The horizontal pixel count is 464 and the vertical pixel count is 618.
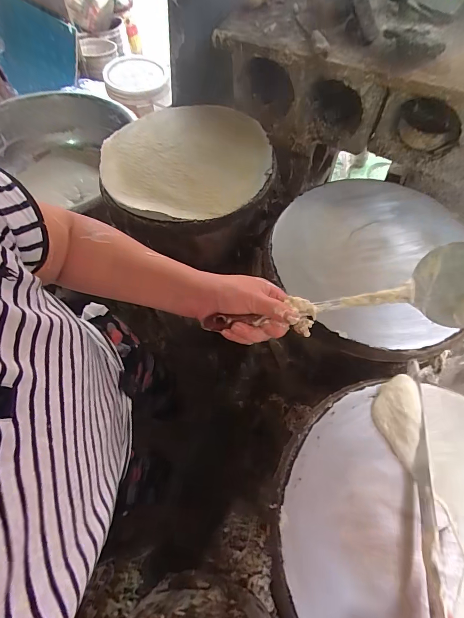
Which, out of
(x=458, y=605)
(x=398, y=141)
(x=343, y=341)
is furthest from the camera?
(x=398, y=141)

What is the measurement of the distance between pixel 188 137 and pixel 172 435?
956 millimetres

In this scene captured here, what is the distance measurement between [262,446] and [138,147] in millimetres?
1022

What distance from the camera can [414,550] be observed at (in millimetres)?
398

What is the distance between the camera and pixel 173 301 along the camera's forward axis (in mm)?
400

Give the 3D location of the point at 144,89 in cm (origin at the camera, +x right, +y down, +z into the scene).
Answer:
(-31.4, -79.6, 120.3)

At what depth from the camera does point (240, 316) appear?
1.227 feet

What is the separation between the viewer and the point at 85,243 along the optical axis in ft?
1.274

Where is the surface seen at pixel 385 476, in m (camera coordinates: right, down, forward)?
(0.199, 0.216, 0.434)

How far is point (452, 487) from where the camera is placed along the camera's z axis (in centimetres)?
43.1

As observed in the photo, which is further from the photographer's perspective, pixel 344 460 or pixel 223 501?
pixel 223 501

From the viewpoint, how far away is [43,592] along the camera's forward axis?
218mm

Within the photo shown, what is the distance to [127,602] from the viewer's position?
777 mm

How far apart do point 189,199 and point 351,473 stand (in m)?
0.546

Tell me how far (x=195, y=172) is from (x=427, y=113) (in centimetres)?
50.0

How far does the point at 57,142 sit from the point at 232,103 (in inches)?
26.01

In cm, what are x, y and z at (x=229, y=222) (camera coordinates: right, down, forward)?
(-0.5, -17.5, 67.4)

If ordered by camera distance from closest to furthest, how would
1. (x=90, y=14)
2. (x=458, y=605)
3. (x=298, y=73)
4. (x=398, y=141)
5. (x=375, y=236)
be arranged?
(x=458, y=605)
(x=375, y=236)
(x=298, y=73)
(x=398, y=141)
(x=90, y=14)

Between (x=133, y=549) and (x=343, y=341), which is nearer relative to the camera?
(x=343, y=341)

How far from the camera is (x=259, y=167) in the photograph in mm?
700

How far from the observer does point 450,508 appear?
16.48 inches

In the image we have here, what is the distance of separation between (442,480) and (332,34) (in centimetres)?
81.1

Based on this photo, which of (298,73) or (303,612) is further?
(298,73)
